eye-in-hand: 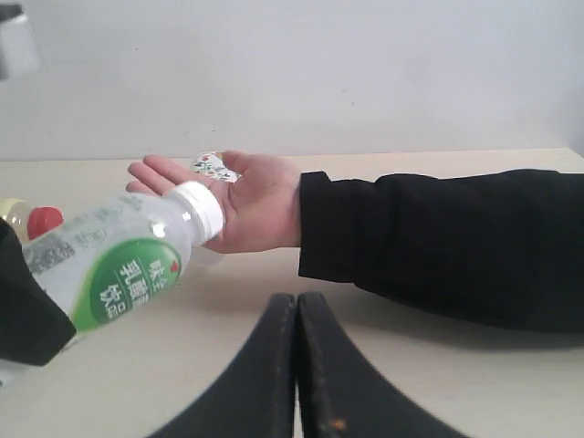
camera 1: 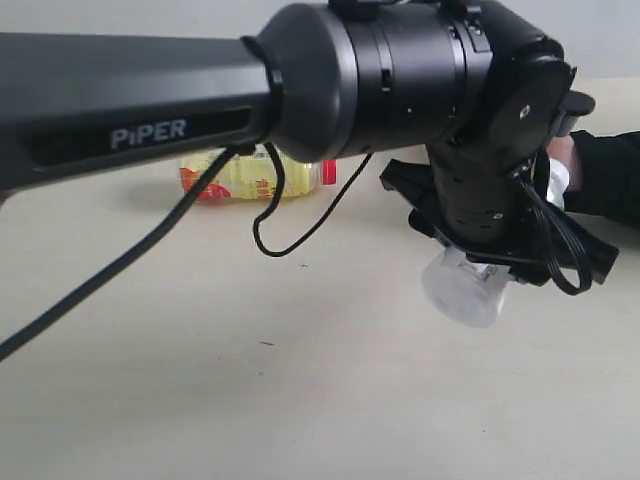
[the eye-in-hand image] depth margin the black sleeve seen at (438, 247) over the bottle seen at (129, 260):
100 mm
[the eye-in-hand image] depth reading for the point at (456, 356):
368 mm
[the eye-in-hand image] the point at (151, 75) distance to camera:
639 mm
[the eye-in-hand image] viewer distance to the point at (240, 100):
660 mm
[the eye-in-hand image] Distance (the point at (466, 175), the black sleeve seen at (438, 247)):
356 mm
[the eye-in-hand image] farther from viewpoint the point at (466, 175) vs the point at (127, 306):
the point at (466, 175)
